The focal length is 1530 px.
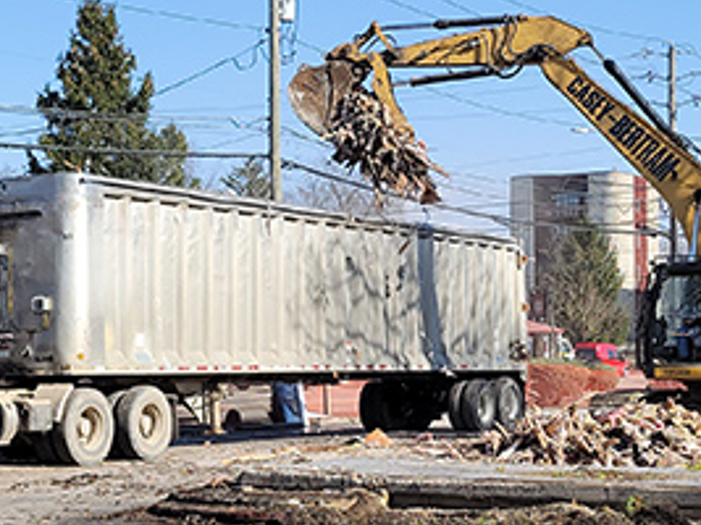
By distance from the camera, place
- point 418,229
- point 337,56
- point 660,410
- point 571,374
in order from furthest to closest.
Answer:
point 571,374 > point 418,229 > point 337,56 > point 660,410

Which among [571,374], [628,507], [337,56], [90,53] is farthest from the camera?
[90,53]

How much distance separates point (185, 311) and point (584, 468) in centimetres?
821

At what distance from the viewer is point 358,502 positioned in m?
13.1

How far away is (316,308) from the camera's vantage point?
23.6 m

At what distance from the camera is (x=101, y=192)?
63.7ft

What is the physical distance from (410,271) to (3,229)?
8692 millimetres

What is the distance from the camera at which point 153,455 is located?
20656mm

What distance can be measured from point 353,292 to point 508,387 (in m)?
5.62

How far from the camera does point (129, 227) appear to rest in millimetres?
19909

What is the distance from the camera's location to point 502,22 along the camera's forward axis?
76.7ft

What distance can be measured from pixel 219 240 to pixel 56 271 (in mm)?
3293

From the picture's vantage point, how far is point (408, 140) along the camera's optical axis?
72.6ft

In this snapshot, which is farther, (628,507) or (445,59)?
(445,59)

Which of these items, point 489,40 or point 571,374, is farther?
point 571,374

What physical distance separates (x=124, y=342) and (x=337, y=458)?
501cm

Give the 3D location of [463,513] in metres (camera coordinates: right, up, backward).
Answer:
(0.94, -2.09, -12.74)

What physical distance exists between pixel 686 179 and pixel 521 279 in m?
7.07

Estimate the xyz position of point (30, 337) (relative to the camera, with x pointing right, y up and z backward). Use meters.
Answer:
(-4.07, -0.95, -19.12)

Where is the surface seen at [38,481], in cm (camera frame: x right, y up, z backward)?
(-374, -262, -1797)

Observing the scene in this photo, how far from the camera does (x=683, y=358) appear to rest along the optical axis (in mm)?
23388

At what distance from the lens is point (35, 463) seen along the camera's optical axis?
20410 mm

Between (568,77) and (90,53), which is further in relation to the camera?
(90,53)
